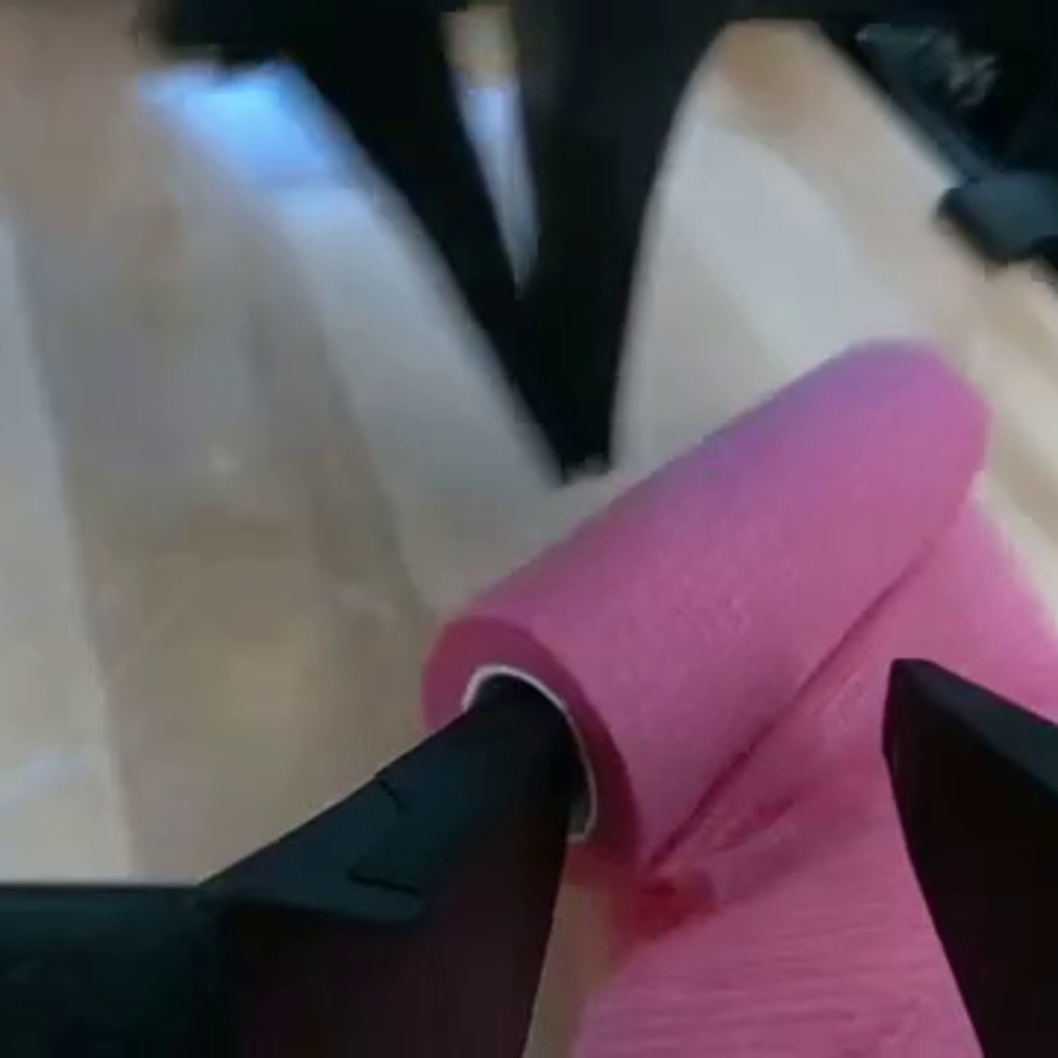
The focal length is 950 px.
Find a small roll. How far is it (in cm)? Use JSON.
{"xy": [683, 612], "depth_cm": 12.0}
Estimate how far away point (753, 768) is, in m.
0.130
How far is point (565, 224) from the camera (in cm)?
13.3
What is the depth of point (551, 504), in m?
0.175
